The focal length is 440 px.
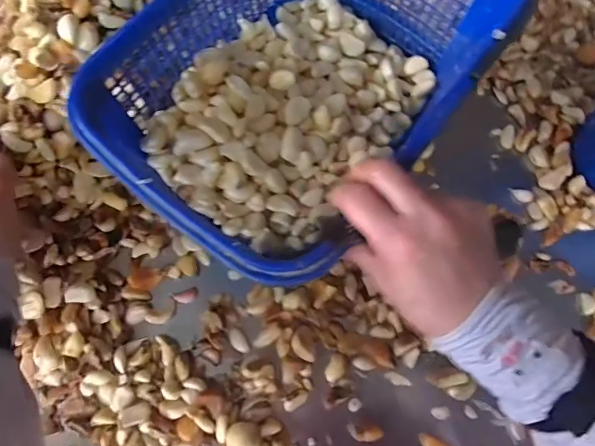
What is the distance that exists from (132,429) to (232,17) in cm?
39.7

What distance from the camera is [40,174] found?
42.6 cm

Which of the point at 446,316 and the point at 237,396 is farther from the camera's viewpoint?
the point at 237,396

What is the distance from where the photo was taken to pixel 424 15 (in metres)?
0.429

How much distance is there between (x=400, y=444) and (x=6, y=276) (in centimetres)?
37.9

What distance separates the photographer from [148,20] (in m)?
0.334

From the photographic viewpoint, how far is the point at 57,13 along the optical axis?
399mm

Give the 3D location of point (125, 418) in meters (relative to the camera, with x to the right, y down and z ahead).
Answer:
(-0.155, 0.173, 0.406)

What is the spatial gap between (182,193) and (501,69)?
0.400 m

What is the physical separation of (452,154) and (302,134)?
235 mm

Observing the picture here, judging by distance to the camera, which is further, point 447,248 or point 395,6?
point 395,6

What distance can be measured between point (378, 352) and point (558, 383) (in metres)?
0.195

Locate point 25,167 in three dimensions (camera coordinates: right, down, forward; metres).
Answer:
(-0.266, -0.055, 0.416)

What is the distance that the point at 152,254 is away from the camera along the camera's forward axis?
46.0cm

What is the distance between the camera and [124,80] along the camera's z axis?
1.151ft

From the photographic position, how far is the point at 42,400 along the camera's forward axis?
0.419 meters

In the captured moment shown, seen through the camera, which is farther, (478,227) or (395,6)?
(395,6)

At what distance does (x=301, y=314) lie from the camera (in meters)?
0.438

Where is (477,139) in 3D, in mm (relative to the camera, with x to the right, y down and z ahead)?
(214, -101, 529)

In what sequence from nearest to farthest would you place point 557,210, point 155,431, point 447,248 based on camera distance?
1. point 447,248
2. point 155,431
3. point 557,210

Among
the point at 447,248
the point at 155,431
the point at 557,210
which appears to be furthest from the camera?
the point at 557,210

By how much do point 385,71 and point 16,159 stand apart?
382 mm

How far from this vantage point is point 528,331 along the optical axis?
0.271 meters
